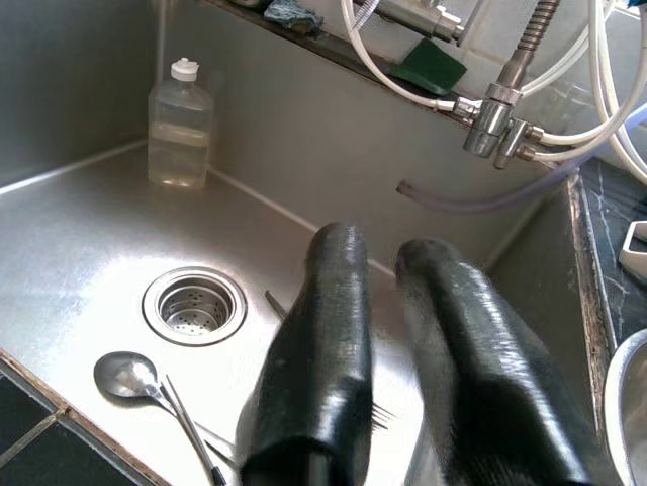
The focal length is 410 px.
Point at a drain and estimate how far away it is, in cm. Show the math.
Position in the image: (194, 306)
Opposite edges: (143, 306), (246, 306)
Apparent span = 246 - 143 = 103 px
Real span ≈ 10.8 cm
Depth = focal length * real span / apparent span = 410 * 10.8 / 103 = 43.0 cm
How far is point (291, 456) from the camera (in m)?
0.06
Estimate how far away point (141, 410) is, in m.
0.34
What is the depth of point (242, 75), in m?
0.53
